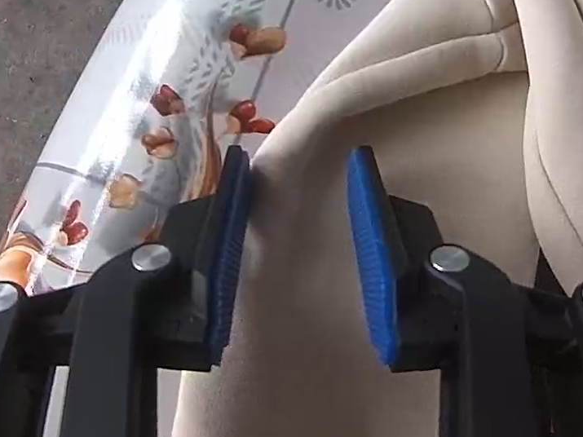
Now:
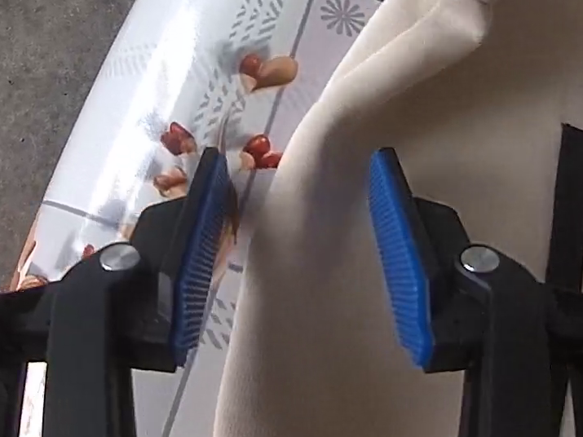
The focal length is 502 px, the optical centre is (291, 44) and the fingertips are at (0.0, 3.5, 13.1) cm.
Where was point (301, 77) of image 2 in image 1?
[289, 46]
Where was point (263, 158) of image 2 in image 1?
[248, 122]
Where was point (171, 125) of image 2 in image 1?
[161, 87]
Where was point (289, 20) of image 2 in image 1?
out of view
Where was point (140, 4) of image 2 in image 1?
out of view
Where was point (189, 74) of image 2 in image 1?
[181, 39]
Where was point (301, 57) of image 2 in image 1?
[290, 28]
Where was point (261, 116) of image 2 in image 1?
[248, 82]
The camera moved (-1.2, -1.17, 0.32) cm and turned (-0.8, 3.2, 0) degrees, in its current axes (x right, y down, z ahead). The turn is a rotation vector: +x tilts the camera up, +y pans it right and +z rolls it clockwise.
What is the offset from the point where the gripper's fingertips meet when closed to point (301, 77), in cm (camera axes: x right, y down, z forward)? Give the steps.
Same point in image 1: (289, 46)
Lens distortion: small
Corrected for the turn = (289, 46) rotated by (0.8, -3.2, 0) degrees = (261, 39)
Shift in x = 261 - 301 = -40 px
Pixels from centre = 261 - 291 = -30 px
Depth = (focal length × move right - pixels from centre × move ahead) / shift = (502 × (-1.2) - (-30) × 0.32) / (-40) = (-602.4 - (-9.6)) / (-40) = -592.8 / (-40) = 14.8 cm
Right of the camera = (x - centre x) × depth / focal length = (301 - 291) × 14.8 / 502 = 0.3 cm
Down from the camera = (y - centre y) × depth / focal length = (77 - 44) × 14.8 / 502 = 1.0 cm
Offset = (right, down, depth) - fingertips = (0.3, 1.0, 14.8) - (0.0, 3.5, 13.1) = (0.3, -2.5, 1.7) cm
Between the fingers? no
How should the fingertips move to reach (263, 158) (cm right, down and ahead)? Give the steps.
Same point in image 1: (248, 122)
Lens distortion: small
Corrected for the turn = (248, 122) rotated by (0.8, -3.2, 0) degrees = (220, 115)
Shift in x = 220 - 263 = -43 px
Pixels from centre = 220 - 291 = -71 px
Depth = (focal length × move right - pixels from centre × move ahead) / shift = (502 × (-1.2) - (-71) × 0.32) / (-43) = (-602.4 - (-22.72)) / (-43) = -579.68 / (-43) = 13.5 cm
Right of the camera = (x - centre x) × depth / focal length = (263 - 291) × 13.5 / 502 = -0.8 cm
Down from the camera = (y - centre y) × depth / focal length = (158 - 44) × 13.5 / 502 = 3.1 cm
Offset = (right, down, depth) - fingertips = (-0.8, 3.1, 13.5) - (0.0, 3.5, 13.1) = (-0.8, -0.4, 0.4) cm
Between the fingers? maybe
